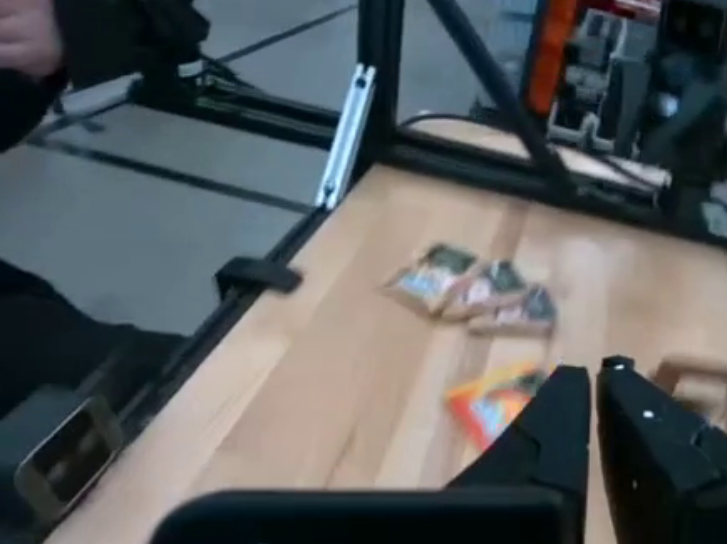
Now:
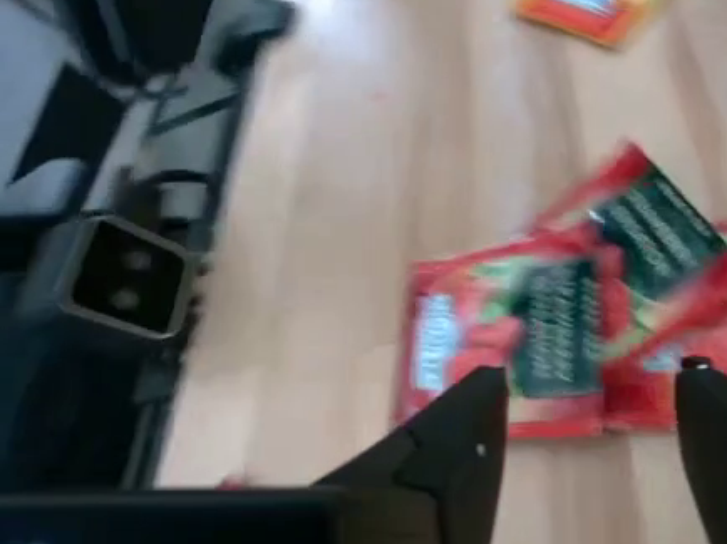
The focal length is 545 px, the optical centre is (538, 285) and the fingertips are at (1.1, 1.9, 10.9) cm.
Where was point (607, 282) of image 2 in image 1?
out of view
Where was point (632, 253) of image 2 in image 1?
out of view
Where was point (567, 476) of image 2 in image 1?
out of view
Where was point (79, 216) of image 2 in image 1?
[73, 395]
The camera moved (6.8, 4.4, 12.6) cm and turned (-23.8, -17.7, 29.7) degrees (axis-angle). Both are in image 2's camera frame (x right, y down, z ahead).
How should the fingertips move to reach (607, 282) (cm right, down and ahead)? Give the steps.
Match in image 1: out of view, so can't triangulate
Depth by eye ~ 16.7 cm
Right of the camera = (x - centre x) * depth / focal length = (607 - 538) * 16.7 / 545 = 2.1 cm
Down from the camera = (y - centre y) * depth / focal length = (282 - 285) * 16.7 / 545 = -0.1 cm
From the fingertips = (right, down, depth) - fingertips = (2.1, -0.1, 16.7) - (1.1, 1.9, 10.9) = (1.0, -2.0, 5.8) cm
Between the fingers? no
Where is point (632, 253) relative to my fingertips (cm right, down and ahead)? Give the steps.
Match in image 1: out of view, so can't triangulate
Depth by eye ~ 16.8 cm
Right of the camera = (x - centre x) * depth / focal length = (632 - 538) * 16.8 / 545 = 2.9 cm
Down from the camera = (y - centre y) * depth / focal length = (253 - 285) * 16.8 / 545 = -1.0 cm
From the fingertips = (right, down, depth) - fingertips = (2.9, -1.0, 16.8) - (1.1, 1.9, 10.9) = (1.8, -2.9, 5.9) cm
Between the fingers? no
